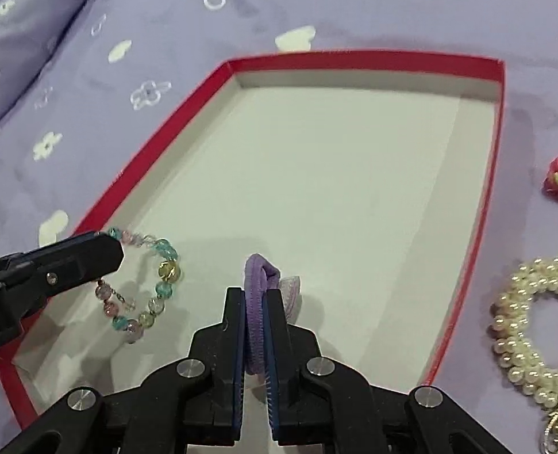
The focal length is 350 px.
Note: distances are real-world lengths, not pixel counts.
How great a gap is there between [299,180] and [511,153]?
0.388 ft

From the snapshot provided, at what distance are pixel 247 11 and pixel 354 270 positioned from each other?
28.9 centimetres

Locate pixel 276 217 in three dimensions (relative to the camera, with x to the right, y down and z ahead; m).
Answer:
(-0.001, -0.005, 0.185)

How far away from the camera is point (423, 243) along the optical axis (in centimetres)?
14.6

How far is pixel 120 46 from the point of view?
14.93 inches

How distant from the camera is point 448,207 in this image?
150 mm

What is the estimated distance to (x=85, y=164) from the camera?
10.80 inches

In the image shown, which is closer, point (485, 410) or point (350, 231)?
point (485, 410)

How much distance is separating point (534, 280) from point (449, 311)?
0.039 meters

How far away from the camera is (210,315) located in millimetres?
165

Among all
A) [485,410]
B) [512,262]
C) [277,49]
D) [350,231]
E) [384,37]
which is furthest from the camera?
[277,49]

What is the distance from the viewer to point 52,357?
0.179m

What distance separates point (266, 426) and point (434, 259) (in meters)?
0.096

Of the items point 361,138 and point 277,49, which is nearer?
point 361,138

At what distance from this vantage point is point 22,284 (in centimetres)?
10.1

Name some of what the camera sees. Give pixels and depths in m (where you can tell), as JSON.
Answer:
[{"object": "beaded bracelet", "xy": [141, 284]}, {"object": "red tray", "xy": [497, 134], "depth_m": 0.130}, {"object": "pearl scrunchie", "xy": [552, 330]}, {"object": "purple hair tie", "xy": [262, 273]}]

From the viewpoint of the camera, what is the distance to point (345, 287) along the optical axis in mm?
148

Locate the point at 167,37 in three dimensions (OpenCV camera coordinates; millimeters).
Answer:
(-123, -213, 343)
